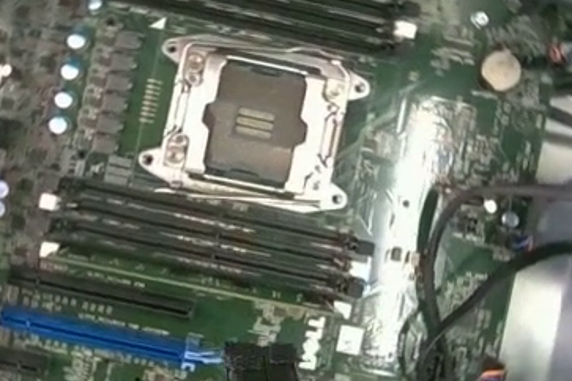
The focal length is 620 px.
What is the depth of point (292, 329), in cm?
30.7
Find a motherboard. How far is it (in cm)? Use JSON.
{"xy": [193, 128], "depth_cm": 30.1}
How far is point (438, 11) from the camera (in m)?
0.31
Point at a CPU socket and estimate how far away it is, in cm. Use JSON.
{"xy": [256, 114], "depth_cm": 30.6}
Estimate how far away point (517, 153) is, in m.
0.31
